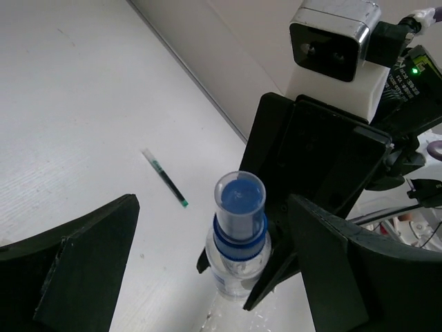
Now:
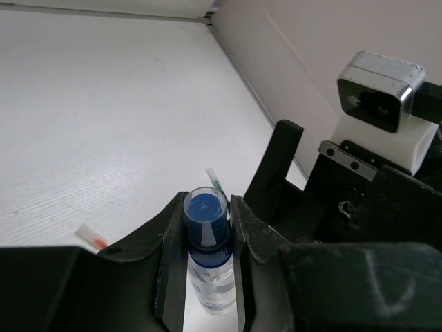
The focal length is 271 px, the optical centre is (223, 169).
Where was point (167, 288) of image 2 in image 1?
on the gripper
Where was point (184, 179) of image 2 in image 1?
[120, 166]
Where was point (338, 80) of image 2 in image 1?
moved
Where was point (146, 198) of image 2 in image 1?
[79, 194]
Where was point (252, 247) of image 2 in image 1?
on the gripper
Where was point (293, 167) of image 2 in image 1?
[232, 134]
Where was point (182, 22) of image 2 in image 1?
out of view
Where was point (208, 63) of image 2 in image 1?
[126, 32]
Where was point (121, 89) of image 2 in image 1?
[21, 72]
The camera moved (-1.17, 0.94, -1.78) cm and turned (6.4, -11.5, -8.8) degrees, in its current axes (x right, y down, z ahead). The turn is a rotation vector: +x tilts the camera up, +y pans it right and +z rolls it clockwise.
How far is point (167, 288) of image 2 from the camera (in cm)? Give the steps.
Match in image 1: it moves with the camera, so can't triangulate
Estimated depth ~ 8.1 cm
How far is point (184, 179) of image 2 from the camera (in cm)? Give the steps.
Match in image 1: (120, 166)
Lens distortion: small
With the camera's turn undone = (120, 166) rotated by (-6.4, 11.5, 8.8) degrees = (178, 185)
Disparity in x = 178 - 184 = -6 px, too small to triangulate
Estimated depth ~ 53.2 cm
